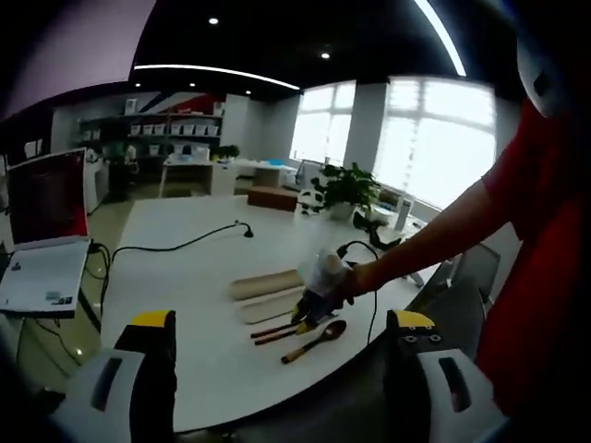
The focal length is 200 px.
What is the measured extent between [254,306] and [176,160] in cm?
324.2

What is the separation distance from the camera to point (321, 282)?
28.8 cm

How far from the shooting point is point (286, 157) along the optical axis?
4.84 m

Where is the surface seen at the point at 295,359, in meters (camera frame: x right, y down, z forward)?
(0.011, 0.268, 0.319)

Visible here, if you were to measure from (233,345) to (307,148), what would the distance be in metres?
4.38

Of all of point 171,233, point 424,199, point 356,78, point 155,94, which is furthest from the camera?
point 155,94

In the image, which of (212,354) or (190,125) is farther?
(190,125)

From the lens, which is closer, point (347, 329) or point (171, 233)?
point (347, 329)

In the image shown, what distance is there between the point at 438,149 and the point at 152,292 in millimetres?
2938

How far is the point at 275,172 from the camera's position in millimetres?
3570

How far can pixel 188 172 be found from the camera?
4505 mm

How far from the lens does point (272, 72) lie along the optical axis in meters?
3.75

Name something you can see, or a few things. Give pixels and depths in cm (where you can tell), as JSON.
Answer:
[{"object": "chopsticks", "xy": [275, 330], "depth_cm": 38.2}, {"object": "open laptop", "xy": [44, 231]}, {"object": "case", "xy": [266, 284], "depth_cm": 51.0}, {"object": "black cable", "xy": [175, 247]}, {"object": "potted plant", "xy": [346, 189], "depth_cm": 112.9}]

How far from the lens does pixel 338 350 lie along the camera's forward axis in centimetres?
35.0

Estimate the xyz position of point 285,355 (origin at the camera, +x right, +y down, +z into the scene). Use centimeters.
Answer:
(-0.7, 25.9, 32.1)

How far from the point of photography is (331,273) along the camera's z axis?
27.7cm

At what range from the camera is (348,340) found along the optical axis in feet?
1.24

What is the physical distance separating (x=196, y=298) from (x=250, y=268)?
0.686ft
